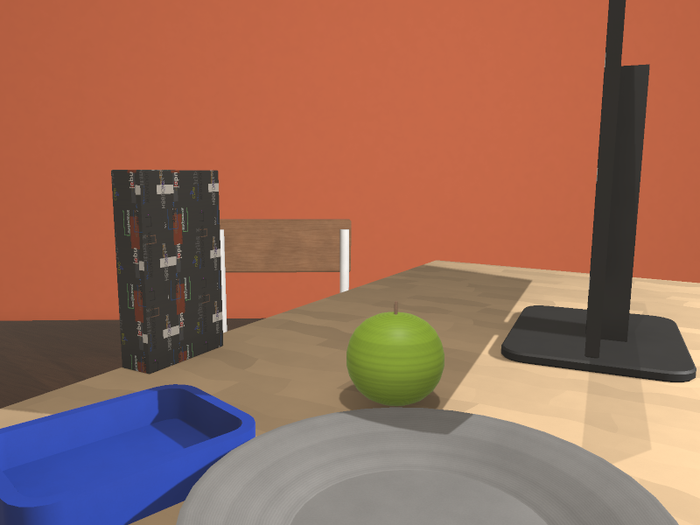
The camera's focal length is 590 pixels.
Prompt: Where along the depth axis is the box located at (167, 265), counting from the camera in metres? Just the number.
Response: 0.528

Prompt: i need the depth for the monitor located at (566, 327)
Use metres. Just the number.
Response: 0.646

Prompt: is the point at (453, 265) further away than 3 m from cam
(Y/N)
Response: N

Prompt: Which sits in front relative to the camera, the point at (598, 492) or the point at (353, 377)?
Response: point at (598, 492)

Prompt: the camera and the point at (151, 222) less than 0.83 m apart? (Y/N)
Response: Y

